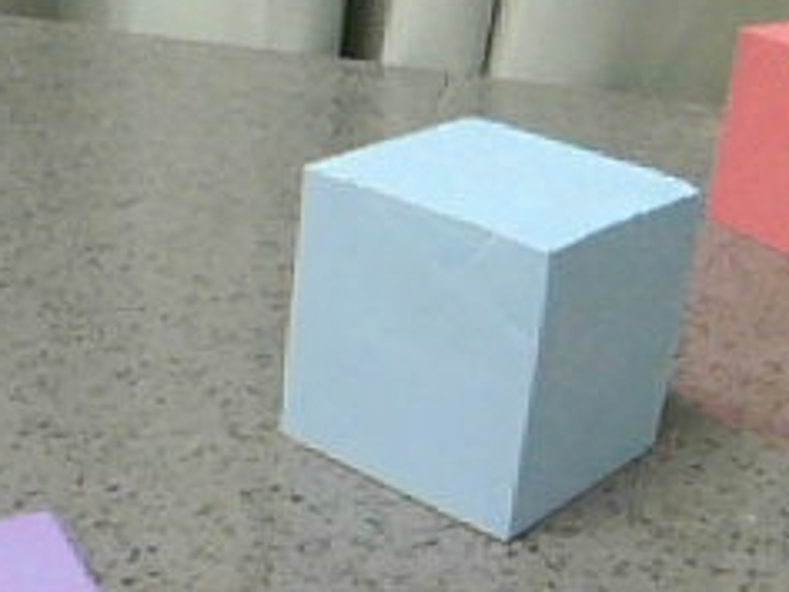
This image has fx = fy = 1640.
Question: Looking at the blue block, how wide is it (cm)? Number only.
Answer: 8.3

Question: Estimate depth: the blue block. Use cm. Number only.
Answer: 31.1

